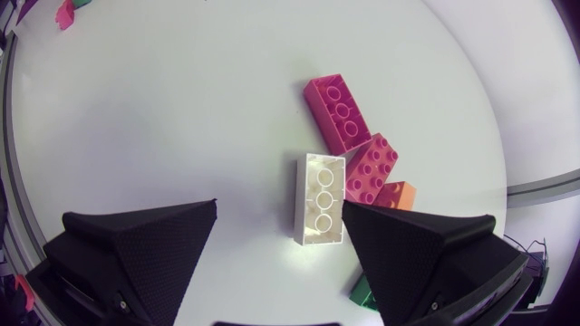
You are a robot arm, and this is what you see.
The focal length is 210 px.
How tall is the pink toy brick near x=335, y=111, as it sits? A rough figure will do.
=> 1 in
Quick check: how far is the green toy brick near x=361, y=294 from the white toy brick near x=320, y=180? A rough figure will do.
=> 4 in
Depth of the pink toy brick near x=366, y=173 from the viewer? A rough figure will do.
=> 6 in
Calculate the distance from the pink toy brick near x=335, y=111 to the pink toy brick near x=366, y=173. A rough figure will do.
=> 2 in
